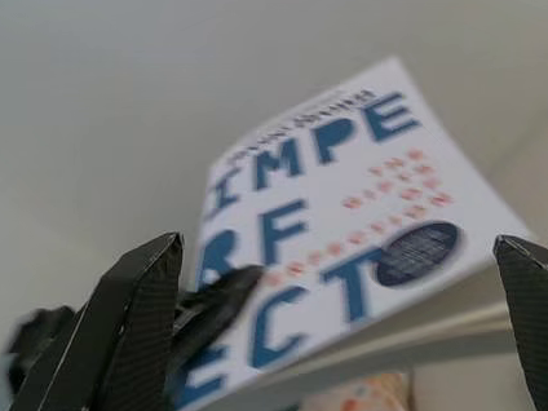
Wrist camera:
[request] farther from camera: the point at (x=238, y=316) than the point at (x=316, y=206)?
Options: No | Yes
[reply] No
[request] The point at (x=450, y=175) or the point at (x=340, y=5): which one is farther away from the camera?
Options: the point at (x=450, y=175) | the point at (x=340, y=5)
[reply] the point at (x=340, y=5)
[request] please estimate depth for the point at (x=451, y=193)
Options: 34.7 centimetres | 22.8 centimetres | 9.8 centimetres | 14.9 centimetres
[reply] 22.8 centimetres
[request] What is the distance between the point at (x=316, y=206) and the point at (x=450, y=175), measured point to point?
Options: 6.7 centimetres | 3.6 centimetres
[reply] 6.7 centimetres
[request] does the point at (x=243, y=226) sit closer to the lens than the point at (x=407, y=339) does
Options: Yes | No
[reply] No
